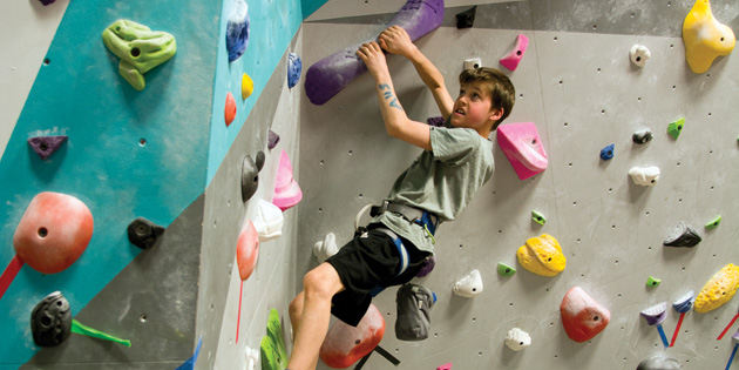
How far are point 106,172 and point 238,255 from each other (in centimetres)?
48

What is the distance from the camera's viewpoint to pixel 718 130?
293 centimetres

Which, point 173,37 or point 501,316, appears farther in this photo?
point 501,316

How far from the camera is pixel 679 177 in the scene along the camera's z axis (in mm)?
2938

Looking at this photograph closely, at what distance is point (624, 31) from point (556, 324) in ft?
4.42

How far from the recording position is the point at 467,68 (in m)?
2.63

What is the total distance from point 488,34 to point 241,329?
1577 millimetres

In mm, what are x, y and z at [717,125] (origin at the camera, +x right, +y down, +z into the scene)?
(1586, -273, 2922)

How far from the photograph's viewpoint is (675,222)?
2.98 meters

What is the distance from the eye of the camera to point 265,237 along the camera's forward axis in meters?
1.94

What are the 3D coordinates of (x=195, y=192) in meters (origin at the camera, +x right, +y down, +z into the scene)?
(-0.36, 0.01, 1.32)

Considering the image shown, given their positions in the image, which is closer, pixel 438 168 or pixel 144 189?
pixel 144 189

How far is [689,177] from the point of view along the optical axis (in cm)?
295

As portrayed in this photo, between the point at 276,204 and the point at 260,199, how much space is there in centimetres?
28

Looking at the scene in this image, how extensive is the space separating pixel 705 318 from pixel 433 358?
4.60 ft

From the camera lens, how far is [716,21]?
278cm

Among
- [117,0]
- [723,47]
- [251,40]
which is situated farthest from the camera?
[723,47]

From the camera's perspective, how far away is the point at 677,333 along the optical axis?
315 centimetres

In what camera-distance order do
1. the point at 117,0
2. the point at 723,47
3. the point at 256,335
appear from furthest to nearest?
1. the point at 723,47
2. the point at 256,335
3. the point at 117,0

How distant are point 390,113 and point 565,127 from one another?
97cm

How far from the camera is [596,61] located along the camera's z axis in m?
2.74

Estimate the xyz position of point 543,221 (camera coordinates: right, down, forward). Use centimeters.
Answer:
(77, 16, 284)
